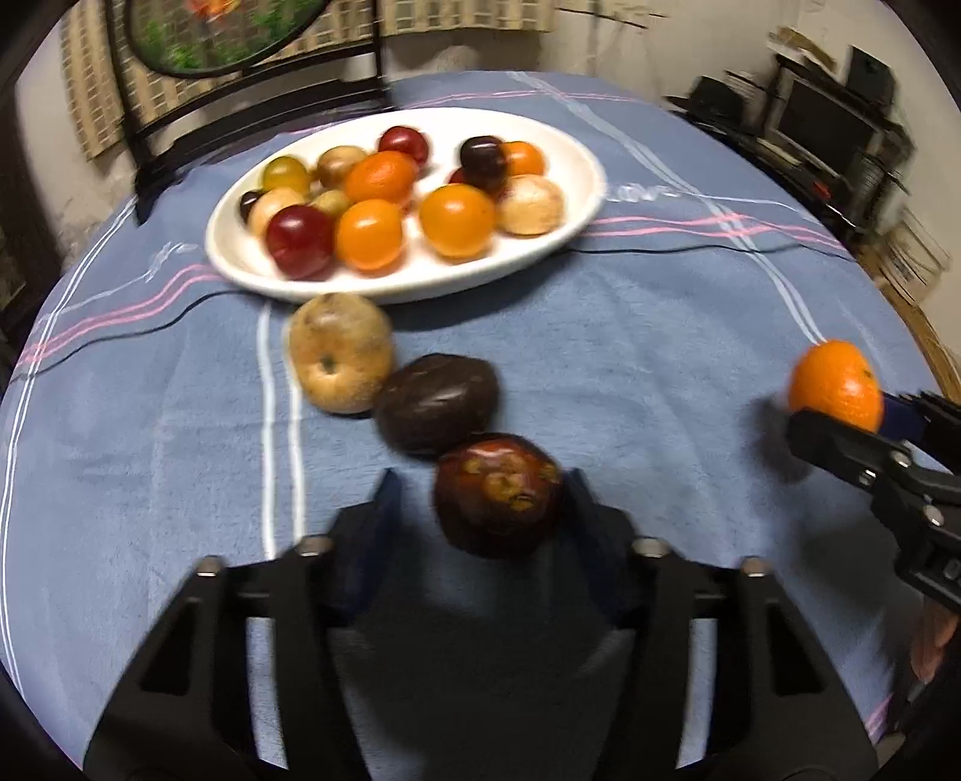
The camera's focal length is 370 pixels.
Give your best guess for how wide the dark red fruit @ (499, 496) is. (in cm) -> approximately 3.7 centimeters
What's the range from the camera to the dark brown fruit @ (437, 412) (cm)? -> approximately 10.7 centimeters
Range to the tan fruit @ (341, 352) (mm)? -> approximately 119 millimeters
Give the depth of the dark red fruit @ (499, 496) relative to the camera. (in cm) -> approximately 10.3 centimeters
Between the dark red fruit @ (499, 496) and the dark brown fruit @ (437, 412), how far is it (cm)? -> approximately 3.0 centimeters
